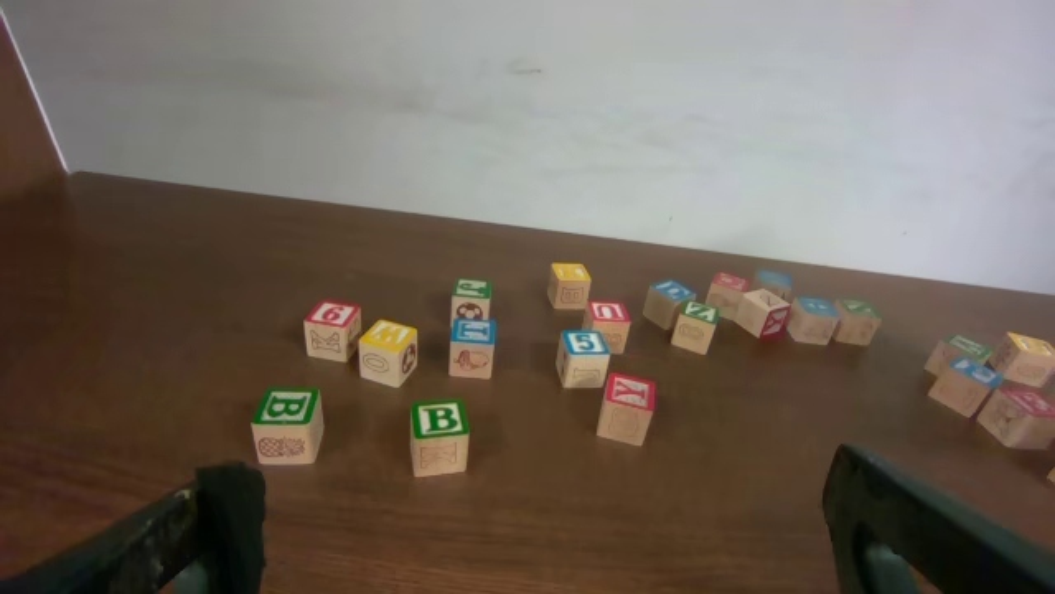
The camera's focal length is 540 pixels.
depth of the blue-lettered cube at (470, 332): 373 millimeters
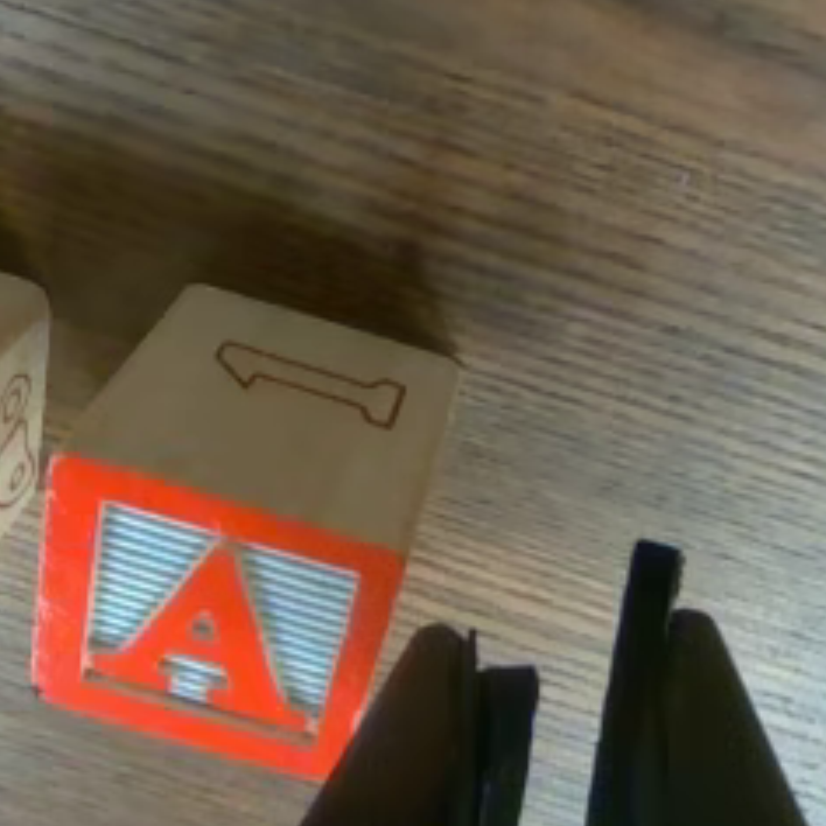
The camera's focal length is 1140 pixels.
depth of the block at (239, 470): 94 millimeters
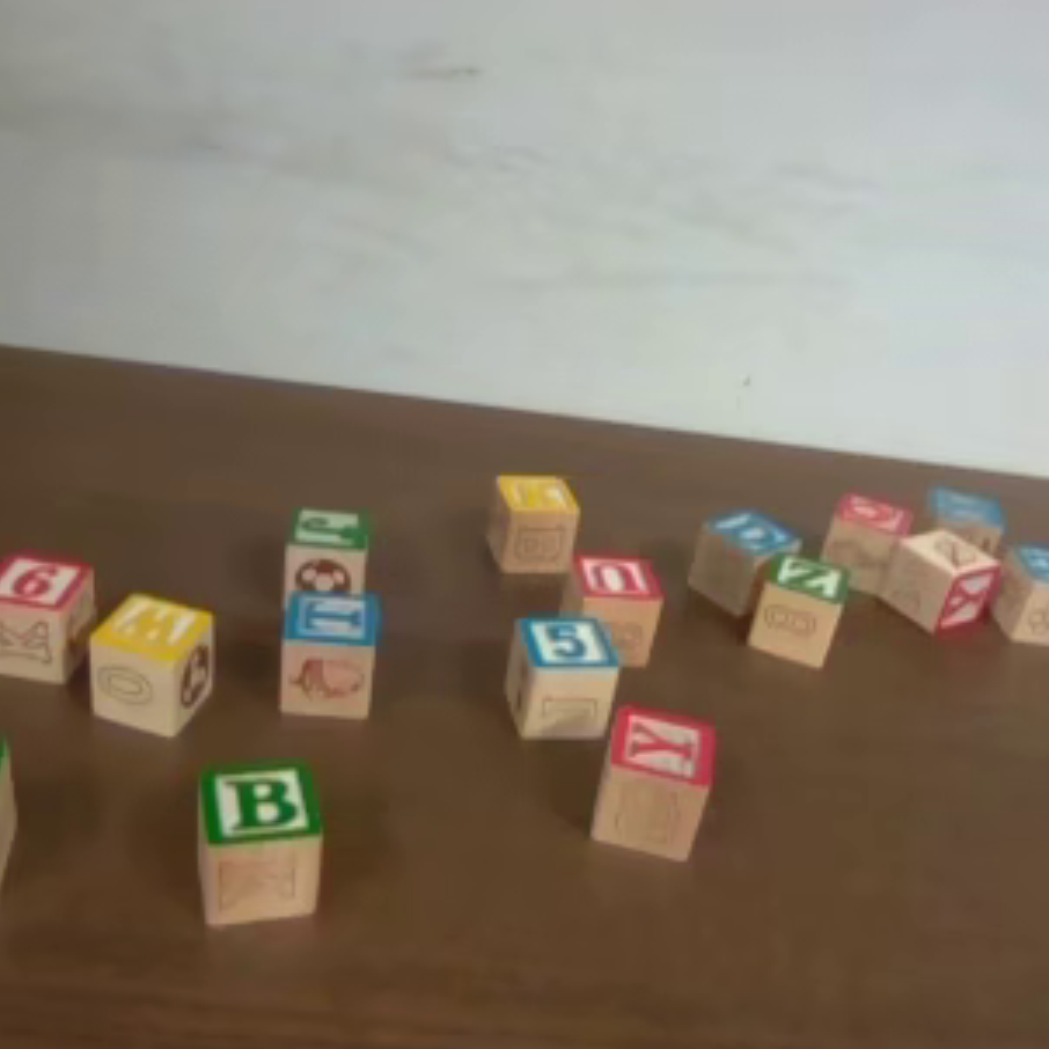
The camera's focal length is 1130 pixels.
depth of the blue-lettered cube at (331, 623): 371 millimeters
